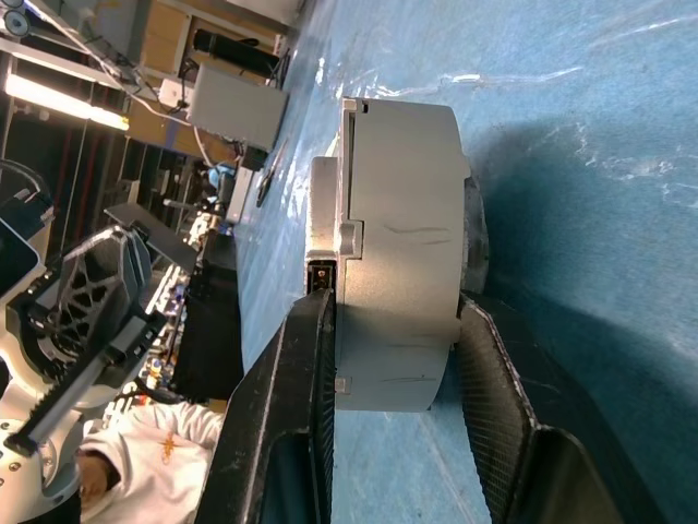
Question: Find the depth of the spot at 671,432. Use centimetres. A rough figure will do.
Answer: 7 centimetres

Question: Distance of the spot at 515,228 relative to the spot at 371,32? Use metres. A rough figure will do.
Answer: 0.28 metres

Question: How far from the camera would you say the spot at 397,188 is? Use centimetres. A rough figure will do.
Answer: 9 centimetres

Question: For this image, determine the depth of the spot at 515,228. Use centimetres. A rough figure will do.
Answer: 12 centimetres

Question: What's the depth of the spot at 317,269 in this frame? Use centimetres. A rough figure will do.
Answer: 10 centimetres

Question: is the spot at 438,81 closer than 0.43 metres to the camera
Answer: Yep

